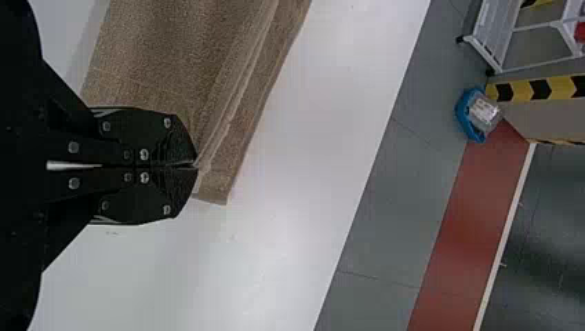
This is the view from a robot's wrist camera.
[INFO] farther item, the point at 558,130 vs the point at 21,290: The point at 558,130
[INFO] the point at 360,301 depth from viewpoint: 1.60 m
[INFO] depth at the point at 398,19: 0.41 m
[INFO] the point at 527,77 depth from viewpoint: 1.78 m
